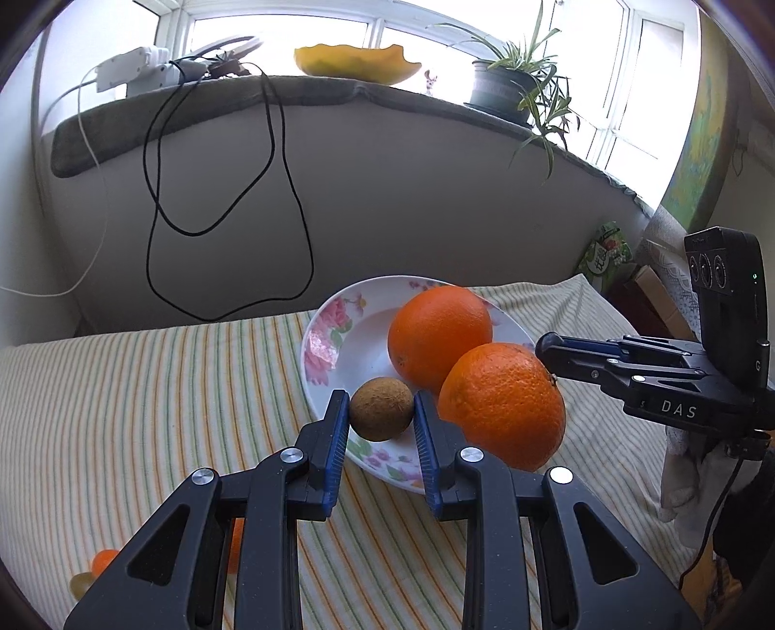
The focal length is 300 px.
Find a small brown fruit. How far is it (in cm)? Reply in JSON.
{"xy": [380, 405], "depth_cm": 10.8}
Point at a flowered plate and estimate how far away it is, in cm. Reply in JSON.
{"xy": [345, 338], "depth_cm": 20.7}
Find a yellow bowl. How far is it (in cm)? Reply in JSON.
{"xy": [386, 66], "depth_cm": 28.4}
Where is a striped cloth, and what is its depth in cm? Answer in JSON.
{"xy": [168, 416], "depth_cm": 15.0}
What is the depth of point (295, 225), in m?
0.391
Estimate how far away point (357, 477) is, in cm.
15.6
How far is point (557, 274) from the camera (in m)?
0.735
